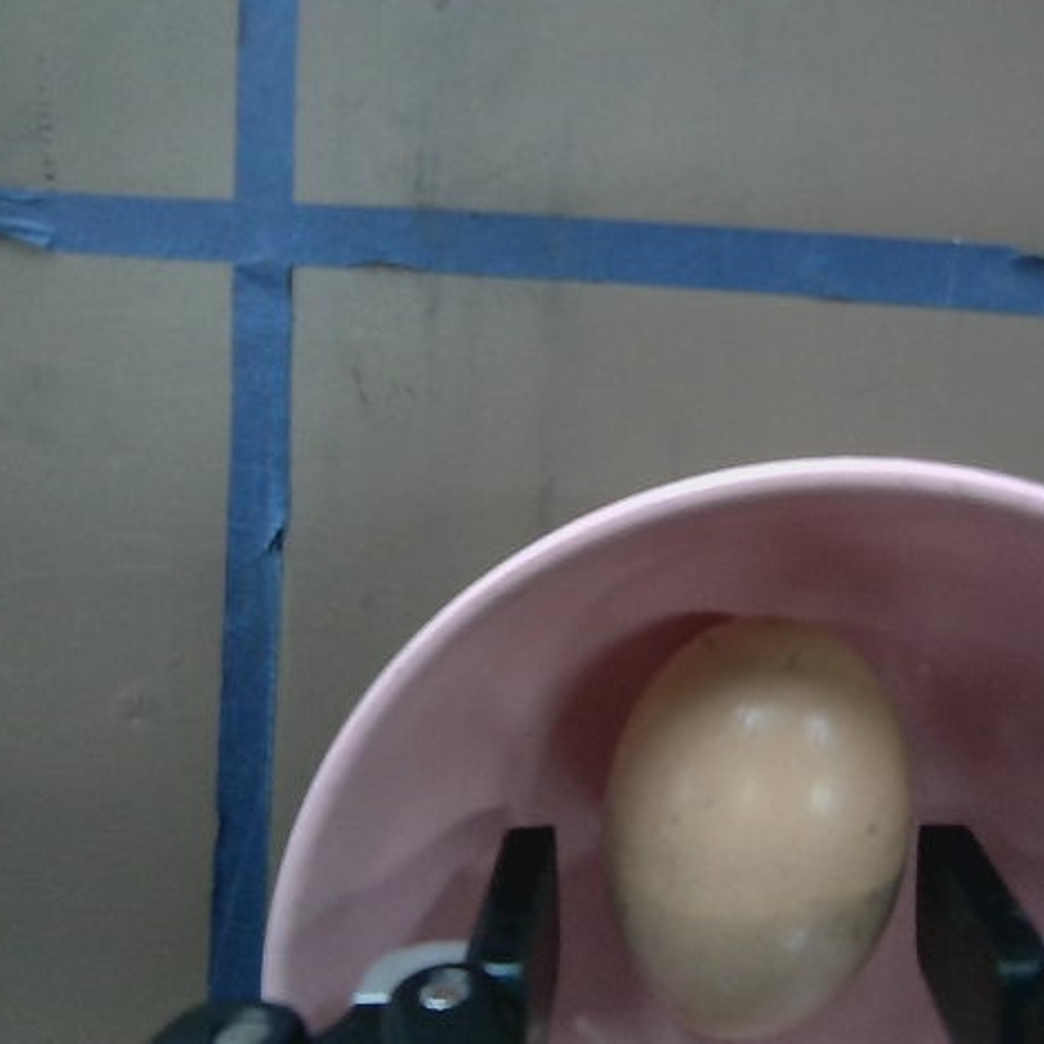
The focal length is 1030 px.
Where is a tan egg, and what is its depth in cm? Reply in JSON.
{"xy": [761, 804], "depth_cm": 13.2}
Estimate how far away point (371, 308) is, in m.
0.170
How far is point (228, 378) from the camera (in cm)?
17.3
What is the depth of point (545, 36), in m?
0.163
